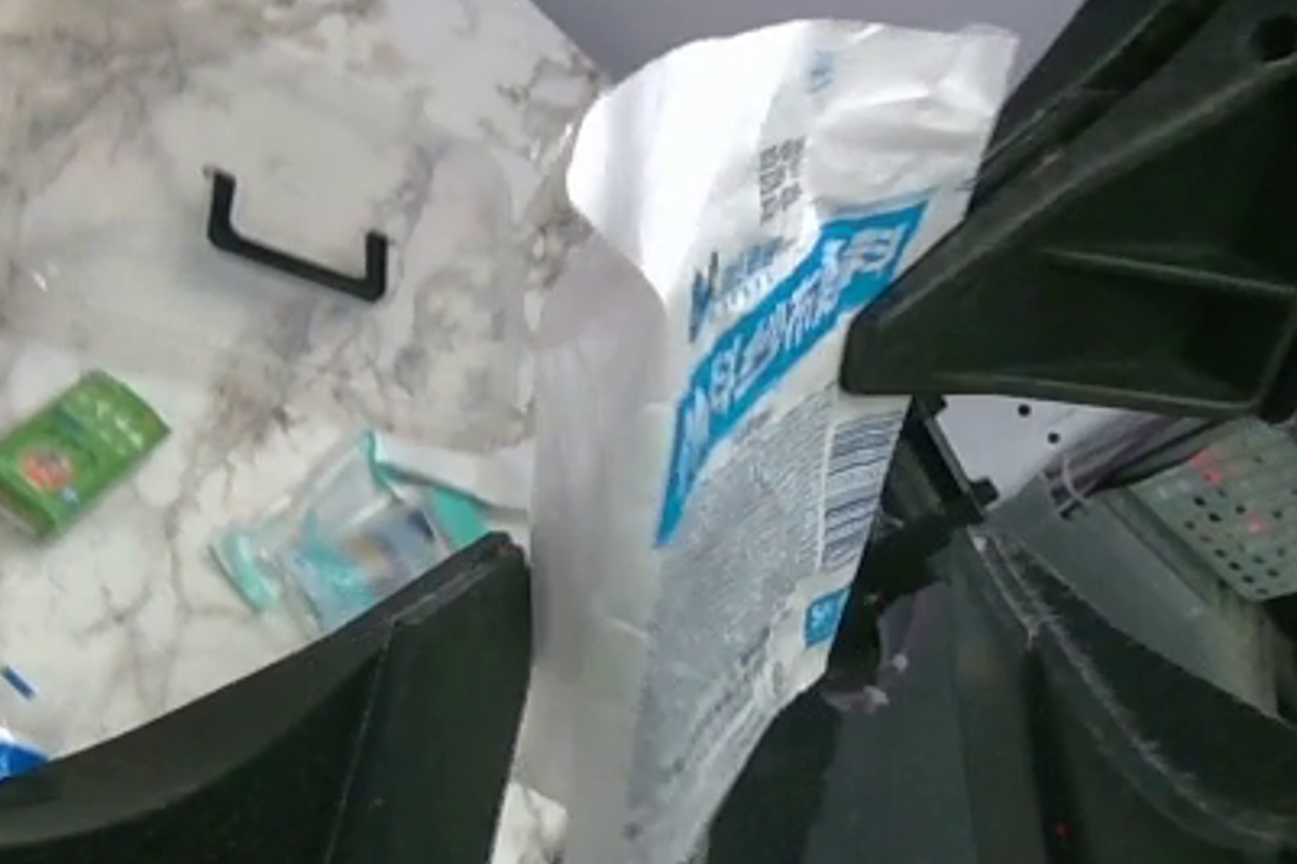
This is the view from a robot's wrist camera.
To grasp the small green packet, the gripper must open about 3.3 cm.
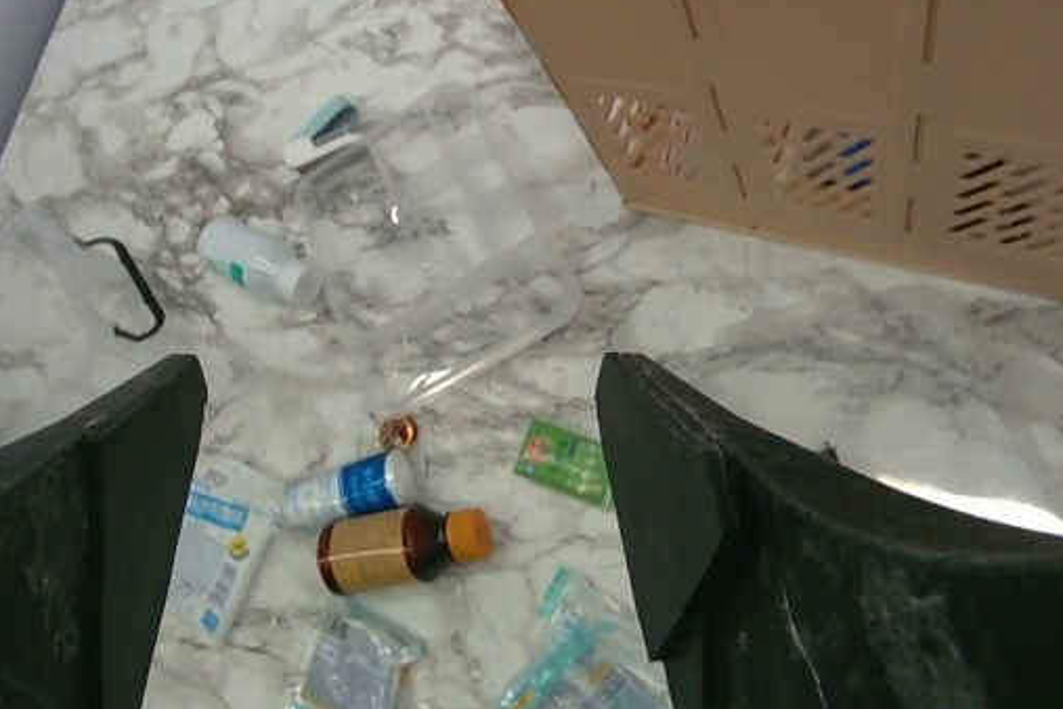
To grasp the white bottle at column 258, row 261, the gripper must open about 4.0 cm.
